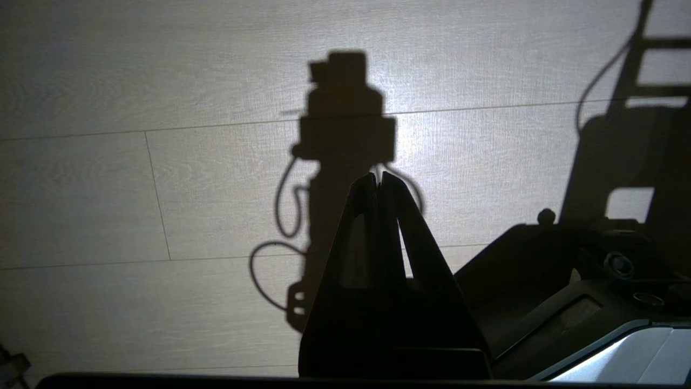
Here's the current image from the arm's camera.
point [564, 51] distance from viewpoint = 0.456 m
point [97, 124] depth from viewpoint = 0.494 m
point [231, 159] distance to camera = 0.500 m
